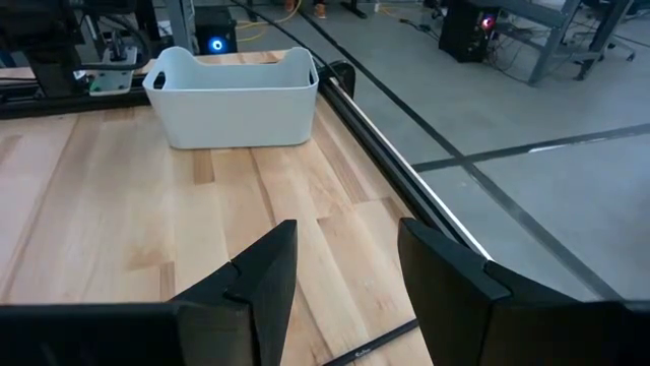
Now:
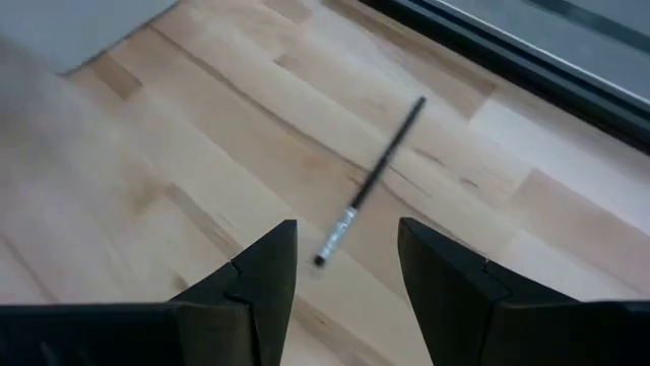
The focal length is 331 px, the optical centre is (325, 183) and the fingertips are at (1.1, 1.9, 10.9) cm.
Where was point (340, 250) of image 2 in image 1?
out of view
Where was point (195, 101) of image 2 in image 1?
[238, 212]
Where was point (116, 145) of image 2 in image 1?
[161, 211]
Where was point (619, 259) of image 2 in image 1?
out of view
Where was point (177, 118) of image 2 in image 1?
[216, 217]
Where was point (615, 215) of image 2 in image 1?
out of view
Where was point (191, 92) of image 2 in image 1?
[241, 204]
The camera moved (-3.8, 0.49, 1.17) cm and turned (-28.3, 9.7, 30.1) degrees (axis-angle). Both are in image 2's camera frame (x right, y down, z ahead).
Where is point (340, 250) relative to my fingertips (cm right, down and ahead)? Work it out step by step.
Match in image 1: out of view, so can't triangulate
Depth ≈ 23.1 cm
Right of the camera = (x - centre x) * depth / focal length = (340 - 325) * 23.1 / 331 = 1.0 cm
Down from the camera = (y - centre y) * depth / focal length = (250 - 183) * 23.1 / 331 = 4.7 cm
Offset = (right, down, depth) - fingertips = (1.0, 4.7, 23.1) - (1.1, 1.9, 10.9) = (-0.1, 2.8, 12.2) cm
Between the fingers? no
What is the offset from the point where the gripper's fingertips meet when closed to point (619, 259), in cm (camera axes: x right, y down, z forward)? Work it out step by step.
Match in image 1: out of view, so can't triangulate
Depth ≈ 21.0 cm
Right of the camera ≈ 18.9 cm
Down from the camera ≈ 4.9 cm
Offset = (right, down, depth) - fingertips = (18.9, 4.9, 21.0) - (1.1, 1.9, 10.9) = (17.8, 3.0, 10.1) cm
Between the fingers? no
